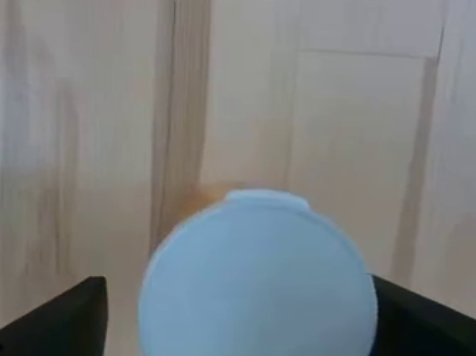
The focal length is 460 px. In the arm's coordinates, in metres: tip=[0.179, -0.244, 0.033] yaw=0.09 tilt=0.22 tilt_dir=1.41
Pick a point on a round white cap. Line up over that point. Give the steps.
Round white cap: at (257, 306)
Going straight down, the gripper lands at: (229, 296)
Error right in the image ~ 0.003 m
Error up in the image ~ 0.006 m (measured in the arm's xy plane; from this camera angle, the point appears below the landing spot)
Image right, in the arm's axes = (cos(yaw), sin(yaw)) = (cos(0.09), sin(0.09)) = (0.996, 0.090)
Image up, in the arm's axes = (-sin(yaw), cos(yaw)) = (-0.090, 0.996)
Move = error right * image right + error up * image up = 0.003 * (0.996, 0.090) + 0.006 * (-0.090, 0.996) = (0.002, 0.006) m
Goal = tip + move = (0.179, -0.244) + (0.002, 0.006) = (0.181, -0.238) m
Length of the move = sqrt(0.002**2 + 0.006**2) = 0.006 m
Lined up already (within 0.02 m)? 0.006 < 0.02, so yes
